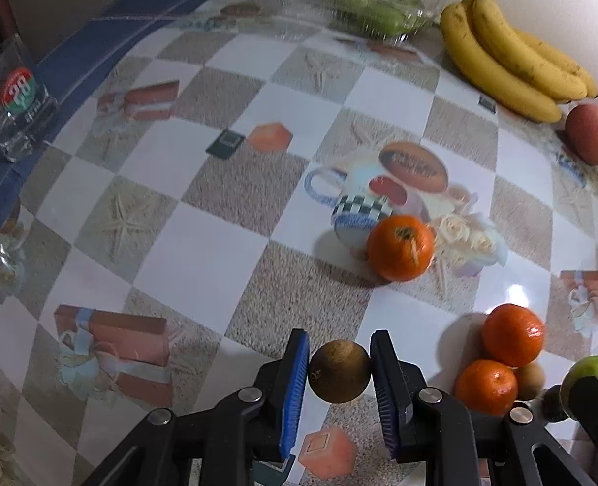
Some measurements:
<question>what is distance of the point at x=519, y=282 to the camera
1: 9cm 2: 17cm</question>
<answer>2: 17cm</answer>
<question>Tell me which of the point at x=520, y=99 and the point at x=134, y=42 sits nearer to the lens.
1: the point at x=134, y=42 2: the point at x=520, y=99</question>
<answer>2: the point at x=520, y=99</answer>
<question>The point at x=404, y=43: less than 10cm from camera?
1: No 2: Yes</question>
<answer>1: No</answer>
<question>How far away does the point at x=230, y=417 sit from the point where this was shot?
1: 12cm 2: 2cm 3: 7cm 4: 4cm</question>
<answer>3: 7cm</answer>
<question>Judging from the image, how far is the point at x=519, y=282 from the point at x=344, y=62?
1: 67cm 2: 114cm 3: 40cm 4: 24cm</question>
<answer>4: 24cm</answer>
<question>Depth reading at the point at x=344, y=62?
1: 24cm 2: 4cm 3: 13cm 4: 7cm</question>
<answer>1: 24cm</answer>
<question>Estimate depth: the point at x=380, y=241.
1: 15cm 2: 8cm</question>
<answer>1: 15cm</answer>
